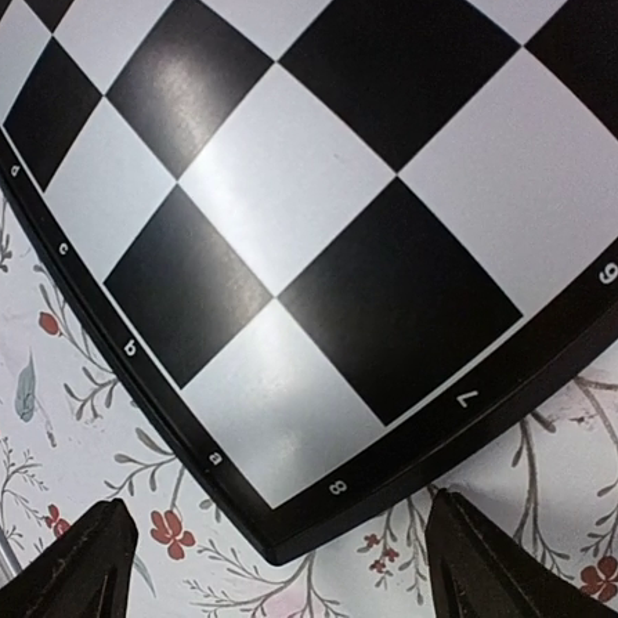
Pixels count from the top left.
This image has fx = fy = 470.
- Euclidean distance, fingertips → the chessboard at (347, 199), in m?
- roughly 0.07 meters
